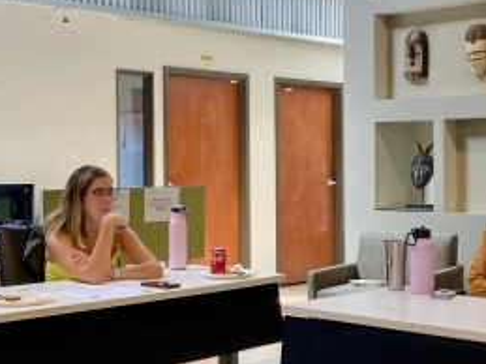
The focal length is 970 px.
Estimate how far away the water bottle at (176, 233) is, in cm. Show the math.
Opposite edges: (178, 203), (178, 269)
Actual span ≈ 27.5 cm
Span in the image = 269 - 203 = 66 px
Depth = focal length * actual span / span in the image = 970 * 27.5 / 66 = 404.2 cm
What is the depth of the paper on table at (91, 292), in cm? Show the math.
Opposite edges: (56, 290), (141, 293)
Actual span ≈ 30.4 cm
Span in the image = sqrt((141 - 56)^2 + (293 - 290)^2) = 85 px
Depth = focal length * actual span / span in the image = 970 * 30.4 / 85 = 346.9 cm
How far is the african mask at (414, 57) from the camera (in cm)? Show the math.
Opposite edges: (417, 28), (415, 79)
Actual span ≈ 30.7 cm
Span in the image = sqrt((417 - 415)^2 + (79 - 28)^2) = 51 px
Depth = focal length * actual span / span in the image = 970 * 30.7 / 51 = 583.9 cm
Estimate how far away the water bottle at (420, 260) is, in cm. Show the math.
Opposite edges: (421, 226), (421, 294)
Actual span ≈ 22.8 cm
Span in the image = 294 - 226 = 68 px
Depth = focal length * actual span / span in the image = 970 * 22.8 / 68 = 325.2 cm
